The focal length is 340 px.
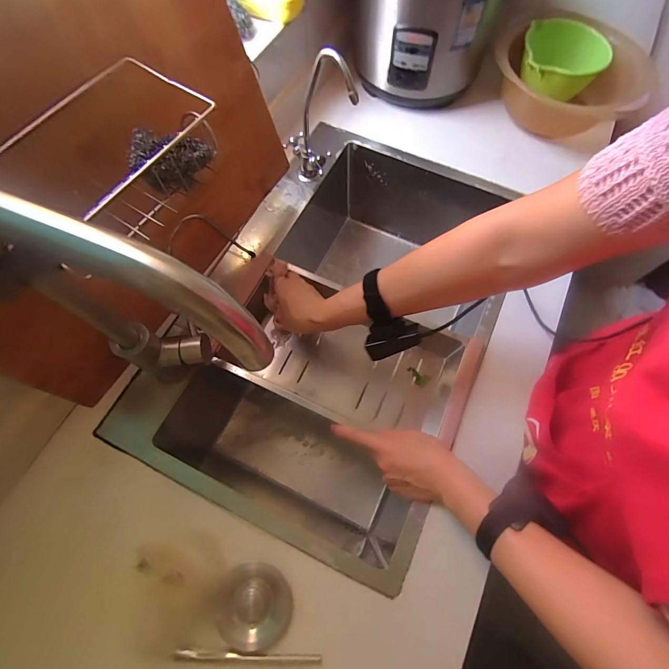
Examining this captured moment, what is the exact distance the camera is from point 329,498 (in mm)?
614

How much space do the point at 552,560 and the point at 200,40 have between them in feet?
2.080

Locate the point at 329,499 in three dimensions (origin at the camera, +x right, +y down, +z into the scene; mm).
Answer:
(-9, 301, 613)

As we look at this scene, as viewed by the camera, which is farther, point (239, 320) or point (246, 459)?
point (246, 459)

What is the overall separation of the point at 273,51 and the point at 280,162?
0.267 meters

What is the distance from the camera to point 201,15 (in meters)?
0.392

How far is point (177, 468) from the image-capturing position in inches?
17.98

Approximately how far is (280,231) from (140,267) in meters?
0.476

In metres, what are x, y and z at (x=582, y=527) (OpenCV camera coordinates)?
(0.261, 0.203, 0.344)

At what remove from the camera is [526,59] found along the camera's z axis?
0.621m

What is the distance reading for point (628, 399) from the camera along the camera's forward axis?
0.258 metres

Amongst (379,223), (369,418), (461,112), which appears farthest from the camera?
(379,223)

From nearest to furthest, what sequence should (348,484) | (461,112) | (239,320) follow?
(239,320), (348,484), (461,112)

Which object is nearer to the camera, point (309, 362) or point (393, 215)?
point (309, 362)

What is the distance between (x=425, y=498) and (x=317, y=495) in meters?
0.253

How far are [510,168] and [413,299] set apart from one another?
506 mm

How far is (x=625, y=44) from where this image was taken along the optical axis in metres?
0.645

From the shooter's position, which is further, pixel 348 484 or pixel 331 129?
pixel 331 129

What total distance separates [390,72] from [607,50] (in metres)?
0.395

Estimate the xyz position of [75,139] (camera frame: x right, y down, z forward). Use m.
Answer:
(-0.242, -0.182, 0.338)

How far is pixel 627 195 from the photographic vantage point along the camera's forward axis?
8.19 inches

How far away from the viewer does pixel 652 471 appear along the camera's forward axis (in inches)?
8.80

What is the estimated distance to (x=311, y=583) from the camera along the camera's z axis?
1.335 ft
